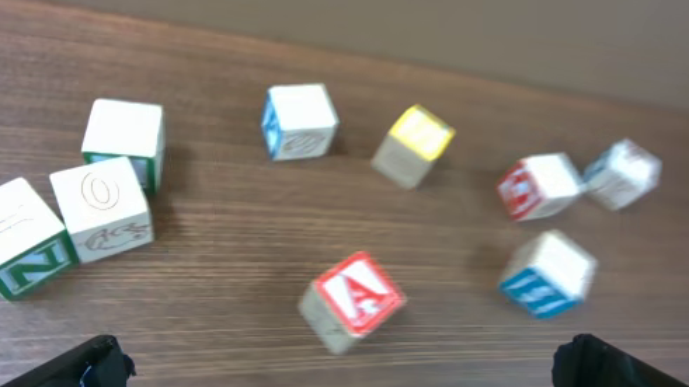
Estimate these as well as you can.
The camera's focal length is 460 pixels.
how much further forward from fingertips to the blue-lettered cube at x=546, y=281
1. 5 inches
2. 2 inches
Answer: 1. 5 inches
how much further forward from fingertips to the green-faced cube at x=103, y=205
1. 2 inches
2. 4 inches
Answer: 2. 4 inches
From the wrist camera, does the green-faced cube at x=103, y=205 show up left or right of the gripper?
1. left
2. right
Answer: 1. left
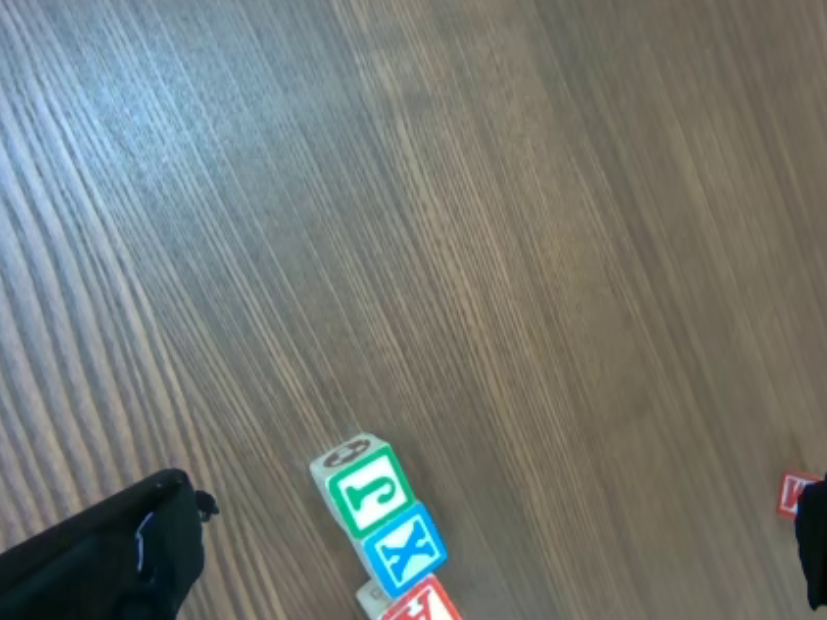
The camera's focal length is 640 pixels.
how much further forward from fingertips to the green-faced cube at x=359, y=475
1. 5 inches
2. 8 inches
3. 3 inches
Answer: 1. 5 inches
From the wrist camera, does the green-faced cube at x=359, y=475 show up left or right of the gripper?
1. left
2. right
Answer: 1. left
